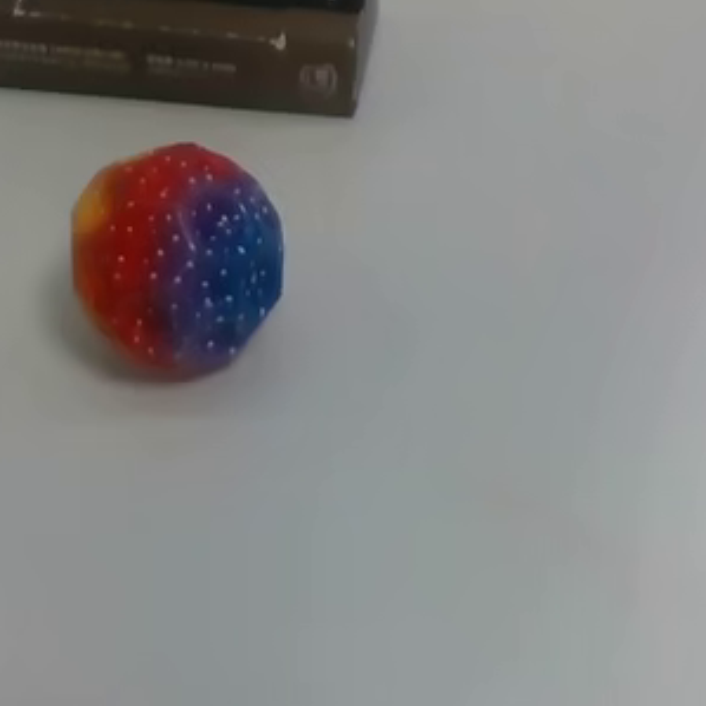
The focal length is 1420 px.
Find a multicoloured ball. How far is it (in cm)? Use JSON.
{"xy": [178, 260], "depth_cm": 34.7}
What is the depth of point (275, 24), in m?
0.42
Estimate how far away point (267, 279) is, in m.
0.36
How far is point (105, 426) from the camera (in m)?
0.37
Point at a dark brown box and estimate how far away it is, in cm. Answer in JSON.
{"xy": [164, 17], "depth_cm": 42.3}
